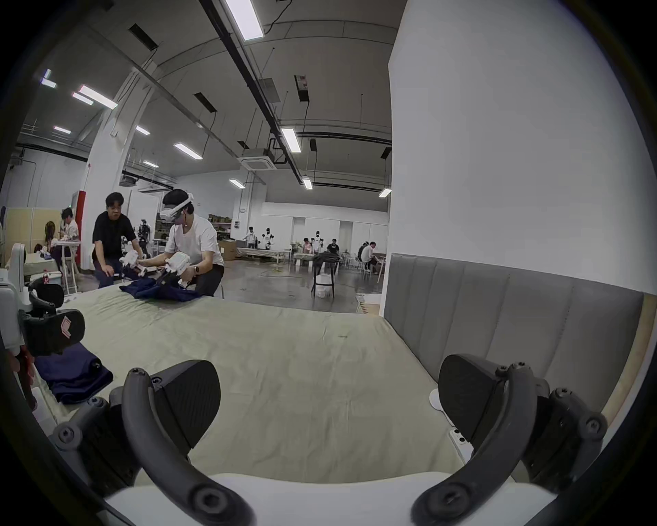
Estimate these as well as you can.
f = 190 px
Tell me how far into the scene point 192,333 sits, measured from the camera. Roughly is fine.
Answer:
62cm
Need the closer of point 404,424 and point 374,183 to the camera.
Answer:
Point 404,424
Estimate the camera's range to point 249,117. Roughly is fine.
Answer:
511cm
